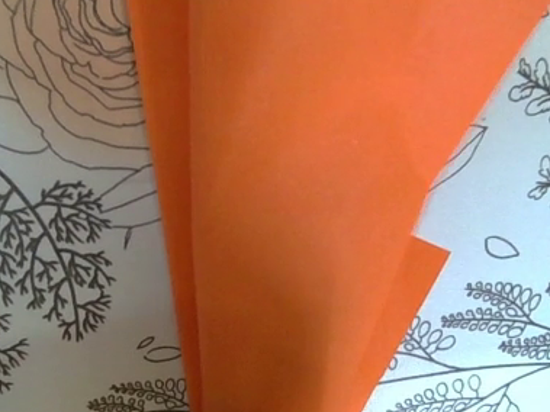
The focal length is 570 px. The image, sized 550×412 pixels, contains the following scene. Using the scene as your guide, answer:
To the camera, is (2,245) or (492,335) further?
(492,335)

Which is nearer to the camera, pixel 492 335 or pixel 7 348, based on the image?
pixel 7 348

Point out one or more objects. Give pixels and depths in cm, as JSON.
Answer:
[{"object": "paper plane", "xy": [319, 161], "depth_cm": 8.3}]

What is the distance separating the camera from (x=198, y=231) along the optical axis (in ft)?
0.263

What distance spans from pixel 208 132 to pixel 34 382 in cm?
4.5

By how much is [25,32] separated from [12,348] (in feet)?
0.143

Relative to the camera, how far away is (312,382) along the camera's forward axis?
91mm

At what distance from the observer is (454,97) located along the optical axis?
0.089 m

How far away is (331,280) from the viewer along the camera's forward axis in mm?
87

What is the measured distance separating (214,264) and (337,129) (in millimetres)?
26

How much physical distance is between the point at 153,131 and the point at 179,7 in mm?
16

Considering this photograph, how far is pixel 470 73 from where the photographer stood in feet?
0.291

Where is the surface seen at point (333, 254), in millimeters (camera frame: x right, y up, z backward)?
(9, -7, -87)

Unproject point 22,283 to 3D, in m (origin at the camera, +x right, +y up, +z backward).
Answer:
(-0.035, -0.011, -0.075)

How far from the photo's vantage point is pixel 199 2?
0.243 feet

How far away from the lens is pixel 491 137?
0.093 m

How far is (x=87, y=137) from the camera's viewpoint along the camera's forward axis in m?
0.075
